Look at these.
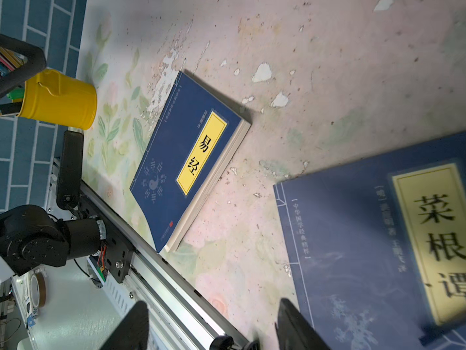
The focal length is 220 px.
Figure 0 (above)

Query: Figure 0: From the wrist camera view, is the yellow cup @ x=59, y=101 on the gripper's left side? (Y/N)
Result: Y.
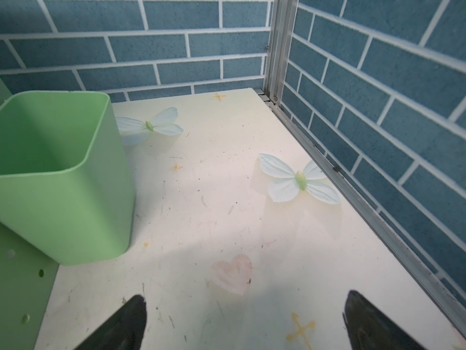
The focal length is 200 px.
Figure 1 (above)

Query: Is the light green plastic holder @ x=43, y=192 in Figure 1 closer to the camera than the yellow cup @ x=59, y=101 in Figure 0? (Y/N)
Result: Y.
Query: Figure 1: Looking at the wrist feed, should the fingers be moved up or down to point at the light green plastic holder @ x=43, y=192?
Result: Up.
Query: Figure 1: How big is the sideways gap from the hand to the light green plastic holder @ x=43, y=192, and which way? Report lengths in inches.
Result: Left 4.2 inches.
